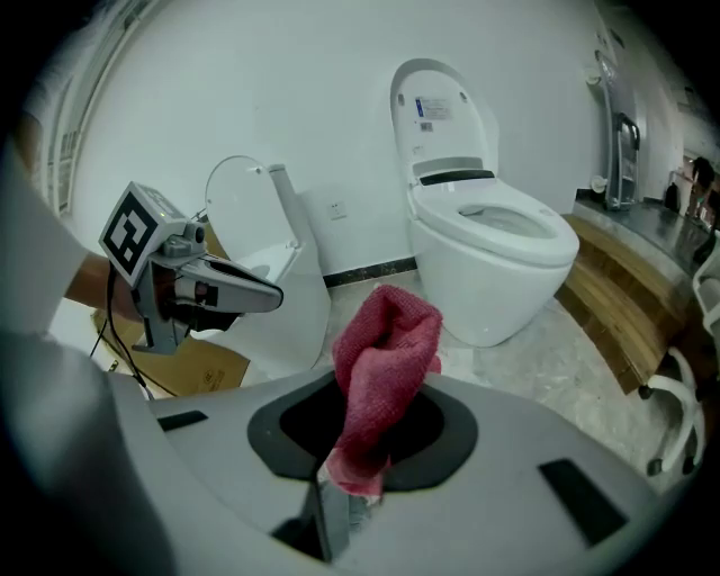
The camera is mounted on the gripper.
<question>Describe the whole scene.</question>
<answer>Two white toilets with raised lids stand against a white wall on a pale floor, with wooden steps to the right. In front, a grey gripper holds a crumpled reddish cloth. On the left, a person's arm reaches in with a second gripper that carries a black and white marker.</answer>
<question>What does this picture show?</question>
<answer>It shows a fisheye view from a gripper holding a reddish cloth, with two white toilets by a wall and another hand-held gripper on the left.</answer>
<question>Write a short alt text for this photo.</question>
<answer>A gripper holds a red cloth in a room with two white toilets.</answer>
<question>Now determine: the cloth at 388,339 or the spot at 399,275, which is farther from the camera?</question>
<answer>the spot at 399,275</answer>
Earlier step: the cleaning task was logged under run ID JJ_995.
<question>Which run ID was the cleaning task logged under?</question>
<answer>The cleaning task was logged under run ID JJ_995.</answer>
